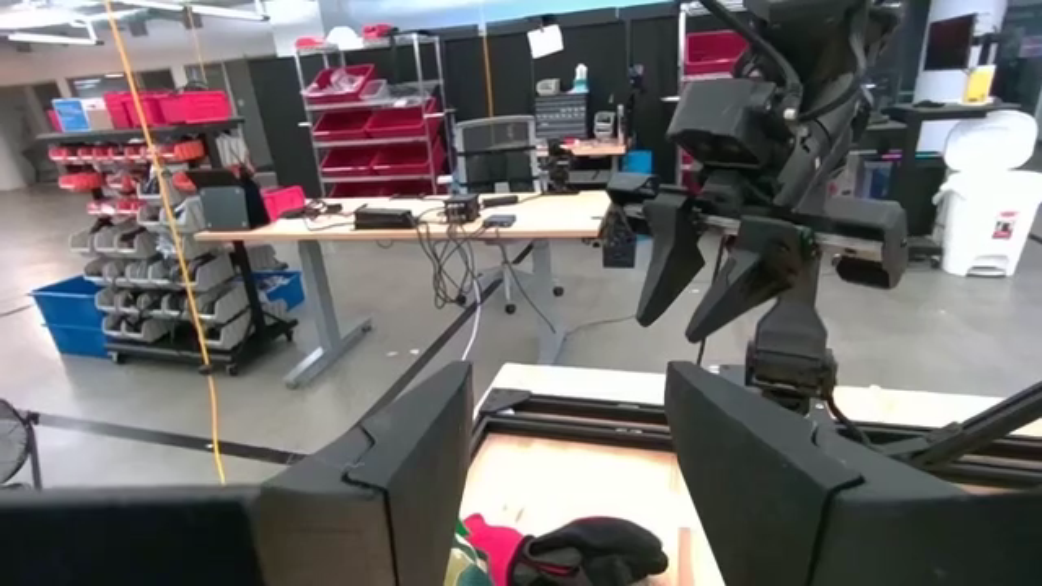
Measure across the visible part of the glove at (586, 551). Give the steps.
Physical size: about 12.4 cm
Endpoints: (518, 551), (661, 551)
Apparent size = 661 - 518 = 143 px
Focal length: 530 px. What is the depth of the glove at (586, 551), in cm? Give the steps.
Distance = focal length * physical size / apparent size = 530 * 12.4 / 143 = 46.0 cm
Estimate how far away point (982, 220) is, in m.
3.06
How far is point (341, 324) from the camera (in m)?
3.21
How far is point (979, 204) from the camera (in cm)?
303.4
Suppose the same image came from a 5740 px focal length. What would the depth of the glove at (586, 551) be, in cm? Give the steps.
Distance = focal length * physical size / apparent size = 5740 * 12.4 / 143 = 497.7 cm
